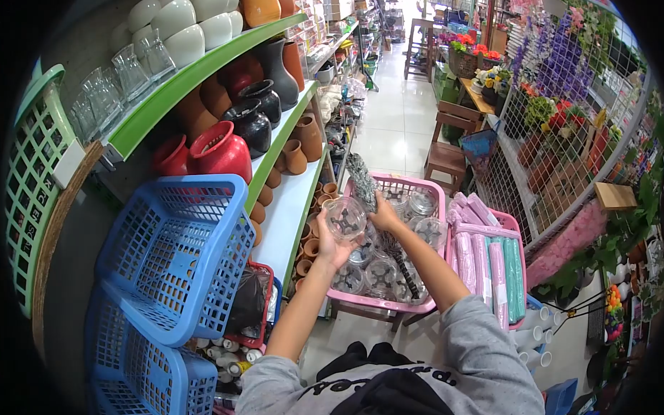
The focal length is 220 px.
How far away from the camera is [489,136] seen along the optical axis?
1106 mm

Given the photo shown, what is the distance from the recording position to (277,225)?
37.71 inches

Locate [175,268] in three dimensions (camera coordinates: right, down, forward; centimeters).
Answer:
(-37.0, 14.2, 40.7)

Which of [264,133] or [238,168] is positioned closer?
[238,168]

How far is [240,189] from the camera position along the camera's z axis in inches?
13.53

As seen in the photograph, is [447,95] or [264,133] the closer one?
[264,133]

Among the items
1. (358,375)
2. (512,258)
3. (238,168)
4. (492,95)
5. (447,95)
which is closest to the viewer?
(358,375)

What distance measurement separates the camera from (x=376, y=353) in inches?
41.25

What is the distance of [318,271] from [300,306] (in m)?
0.076

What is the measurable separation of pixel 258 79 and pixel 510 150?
1.344m

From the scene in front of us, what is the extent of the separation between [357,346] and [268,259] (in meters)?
0.773

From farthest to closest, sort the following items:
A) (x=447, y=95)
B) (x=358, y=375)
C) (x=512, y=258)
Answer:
(x=447, y=95)
(x=512, y=258)
(x=358, y=375)

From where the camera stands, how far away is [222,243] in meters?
0.296

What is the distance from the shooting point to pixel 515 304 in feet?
1.487

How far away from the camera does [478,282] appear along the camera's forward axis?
1.678 feet

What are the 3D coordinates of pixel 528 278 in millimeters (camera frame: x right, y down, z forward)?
(871, 323, 641)

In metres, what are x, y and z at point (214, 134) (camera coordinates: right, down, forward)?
(-0.301, -0.184, 0.482)

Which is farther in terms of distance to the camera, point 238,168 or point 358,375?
point 238,168

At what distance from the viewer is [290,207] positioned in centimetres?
101.1

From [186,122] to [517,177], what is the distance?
146.2 cm

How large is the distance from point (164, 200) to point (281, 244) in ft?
1.718

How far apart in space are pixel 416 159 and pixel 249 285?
1870mm

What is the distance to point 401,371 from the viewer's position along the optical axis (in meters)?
0.228
